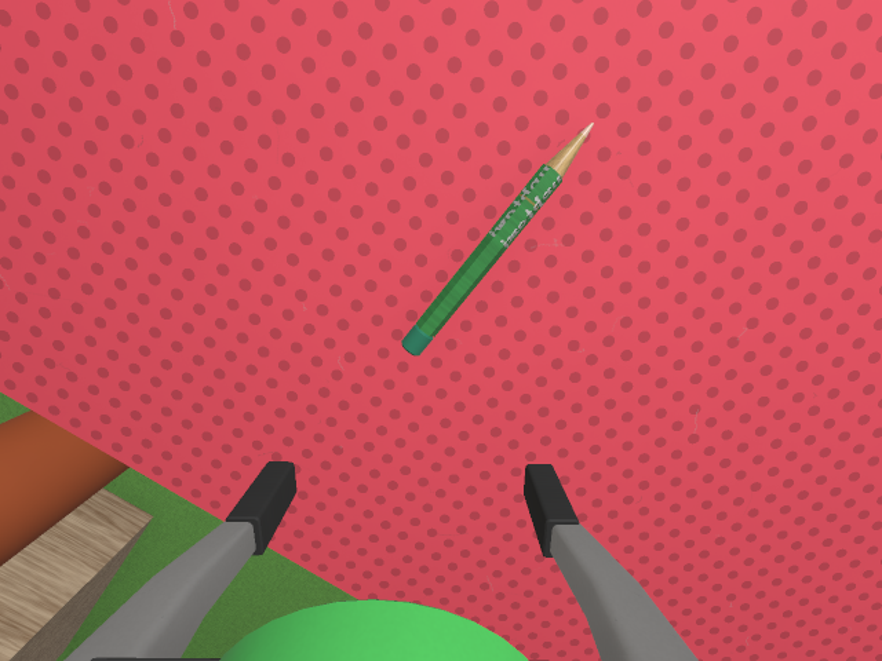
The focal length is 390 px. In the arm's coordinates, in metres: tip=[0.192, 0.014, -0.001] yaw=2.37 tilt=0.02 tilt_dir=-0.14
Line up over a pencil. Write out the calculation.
Pencil: at (492, 245)
Where the gripper would land: (419, 412)
Offset right in the image ~ 0.031 m
Offset up in the image ~ 0.082 m
Image right, in the arm's axes = (cos(yaw), sin(yaw)) = (cos(2.37), sin(2.37)) = (-0.717, 0.697)
Image up, in the arm's axes = (-sin(yaw), cos(yaw)) = (-0.697, -0.717)
Move = offset right * image right + offset up * image up = 0.031 * (-0.717, 0.697) + 0.082 * (-0.697, -0.717) = (-0.079, -0.037) m
New position = tip + move = (0.192, 0.014) + (-0.079, -0.037) = (0.113, -0.023) m
Distance to move = sqrt((-0.079)**2 + (-0.037)**2) = 0.087 m
Lined up before the move (within 0.02 m)? 0.087 >= 0.02, so no
